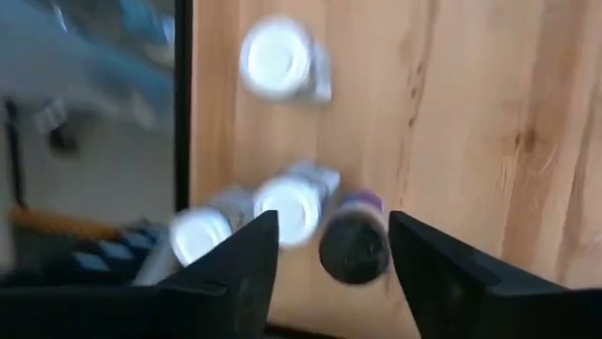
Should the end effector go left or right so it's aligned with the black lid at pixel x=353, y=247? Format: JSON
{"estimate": "right"}
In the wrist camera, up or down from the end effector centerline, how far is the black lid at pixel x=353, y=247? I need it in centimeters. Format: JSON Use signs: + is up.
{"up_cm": -5.7}
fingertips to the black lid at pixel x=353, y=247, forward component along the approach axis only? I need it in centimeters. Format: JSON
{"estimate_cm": 6.7}
